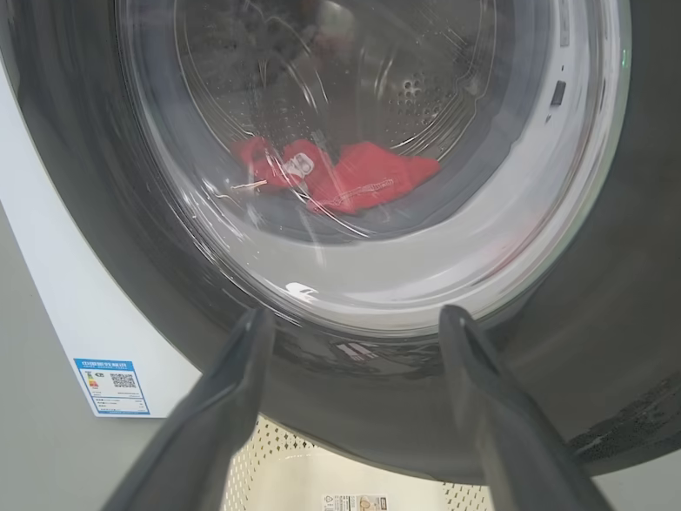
### I'd like to know the distance between pixel (x=135, y=337) and pixel (x=73, y=419). Use millimetres. No need to be exact. Spell it out.
one hundred seventy-five millimetres

### please estimate depth for pixel (x=101, y=419)
Use millimetres. No need to be exact. Spell it out.
five hundred thirty-five millimetres

### Check whether the distance from the camera to pixel (x=100, y=299) exceeds 180 millimetres. Reply YES or NO.
YES

### Which is more close to camera, pixel (x=29, y=348) or pixel (x=135, y=337)?
pixel (x=135, y=337)

### Judging by depth only, is pixel (x=73, y=419) nearer to the viewer than pixel (x=48, y=290)? Reply YES or NO.
NO

